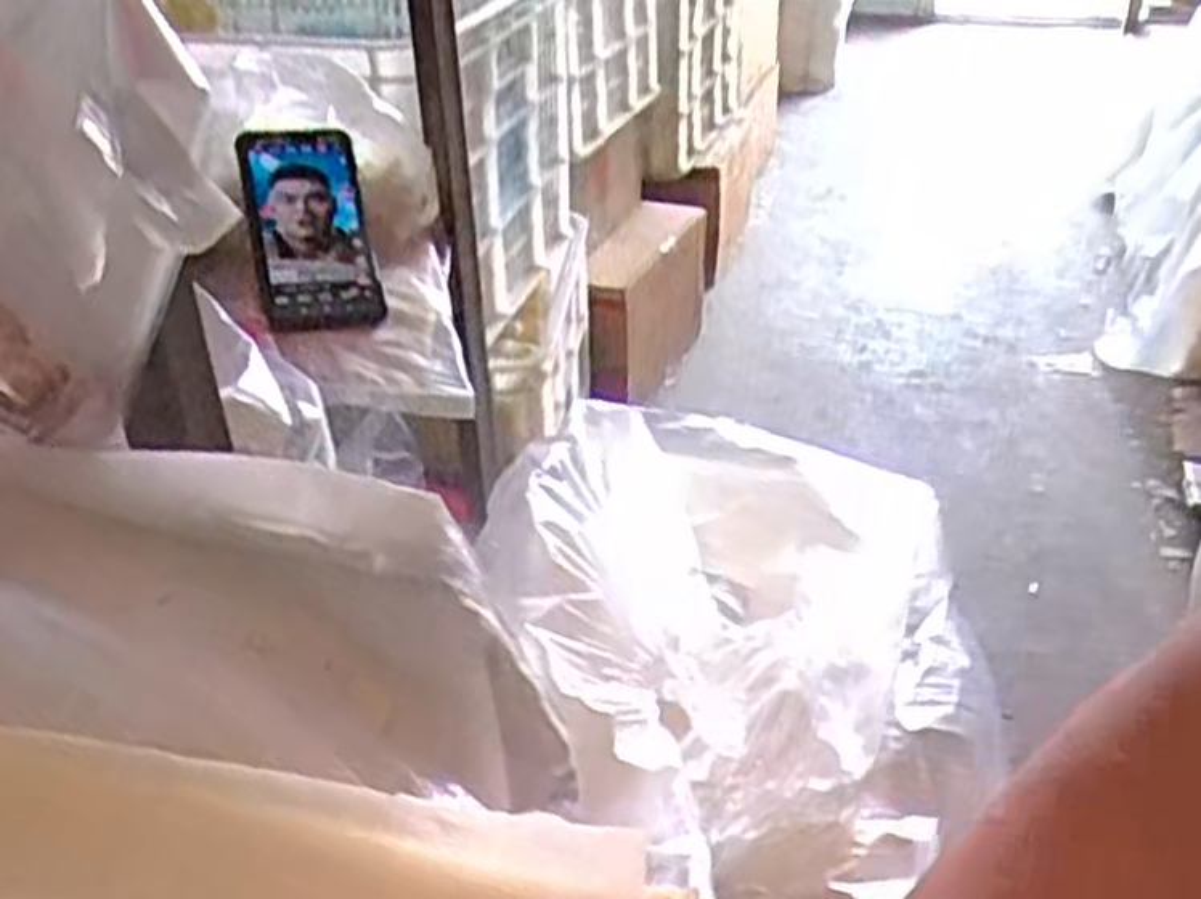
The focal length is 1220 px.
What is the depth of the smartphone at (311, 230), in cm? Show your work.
Edges: (291, 130), (328, 331)
Actual span parallel to the image plane ≈ 13.1 cm
Apparent span = √((328 − 291)² + (331 − 130)²) = 204 px
Depth = focal length × actual span ÷ apparent span = 1220 × 13.1 ÷ 204 = 78.3 cm
